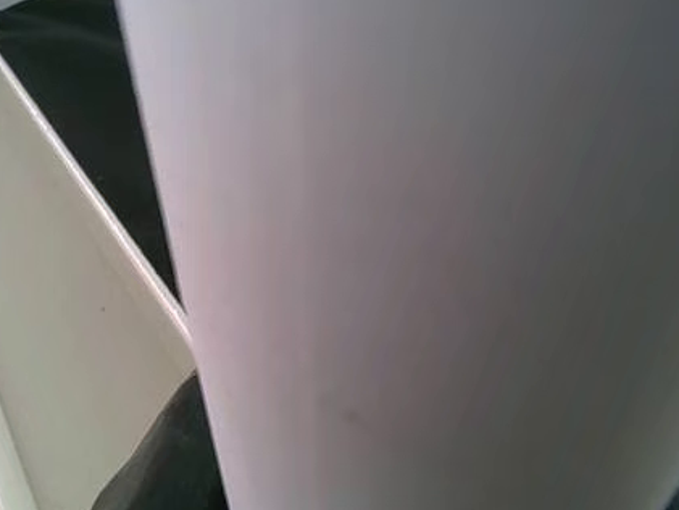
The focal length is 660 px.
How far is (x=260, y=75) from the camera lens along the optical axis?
41mm

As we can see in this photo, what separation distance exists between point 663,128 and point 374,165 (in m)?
0.017

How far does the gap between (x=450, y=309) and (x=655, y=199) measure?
0.015 metres

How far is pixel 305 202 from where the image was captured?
0.044 metres

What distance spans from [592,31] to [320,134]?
1.6 centimetres

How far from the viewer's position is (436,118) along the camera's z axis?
0.039 m

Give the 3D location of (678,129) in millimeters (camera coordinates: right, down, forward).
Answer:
(20, -7, 39)

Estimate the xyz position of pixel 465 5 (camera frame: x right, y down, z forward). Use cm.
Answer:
(0.7, -1.3, 3.6)

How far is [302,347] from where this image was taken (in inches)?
1.96

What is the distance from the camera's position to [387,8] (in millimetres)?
37

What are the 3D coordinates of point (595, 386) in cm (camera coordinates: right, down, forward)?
(1.9, 1.0, 4.8)

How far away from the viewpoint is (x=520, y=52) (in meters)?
0.037

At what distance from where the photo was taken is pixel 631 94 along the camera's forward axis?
0.037 m

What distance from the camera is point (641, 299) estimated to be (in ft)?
0.147

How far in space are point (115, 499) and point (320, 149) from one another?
0.041 m

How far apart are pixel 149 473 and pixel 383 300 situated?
3.2cm

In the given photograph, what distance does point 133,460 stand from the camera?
0.218 ft
